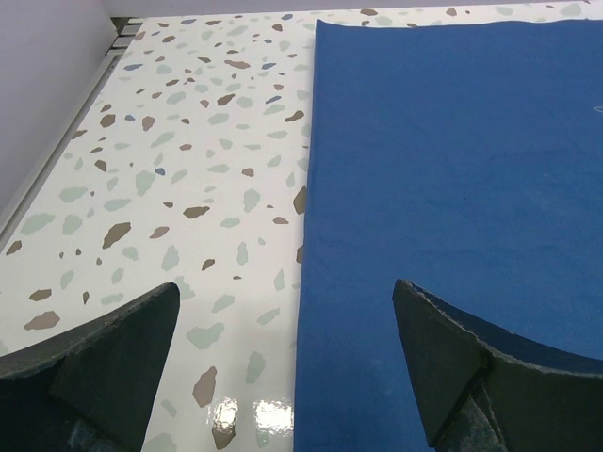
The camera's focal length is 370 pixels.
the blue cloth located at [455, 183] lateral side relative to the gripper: right
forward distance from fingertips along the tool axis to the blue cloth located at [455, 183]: 12 centimetres
